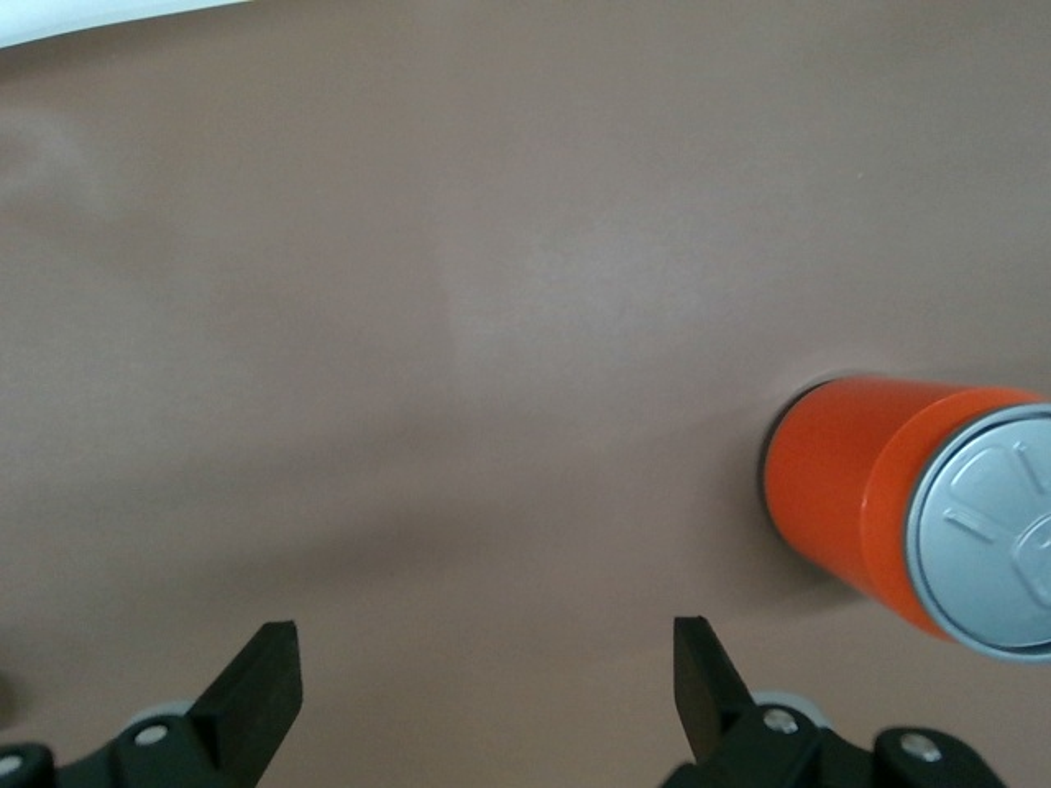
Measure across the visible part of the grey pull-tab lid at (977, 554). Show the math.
True size ~ 14.5 cm
Edge pixels: (977, 419), (977, 649)
Size in the image = 649 - 419 = 230 px
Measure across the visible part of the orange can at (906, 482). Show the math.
True size ~ 17.3 cm
Edge pixels: (906, 381), (906, 619)
Size in the image = 619 - 381 = 238 px
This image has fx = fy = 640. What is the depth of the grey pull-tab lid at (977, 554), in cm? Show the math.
Depth = focal length * true size / size in the image = 640 * 14.5 / 230 = 40.3 cm
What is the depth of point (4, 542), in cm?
56.4
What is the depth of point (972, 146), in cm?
56.6
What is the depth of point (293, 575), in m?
0.578
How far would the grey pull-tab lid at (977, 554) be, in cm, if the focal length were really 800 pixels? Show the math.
Depth = focal length * true size / size in the image = 800 * 14.5 / 230 = 50.4 cm
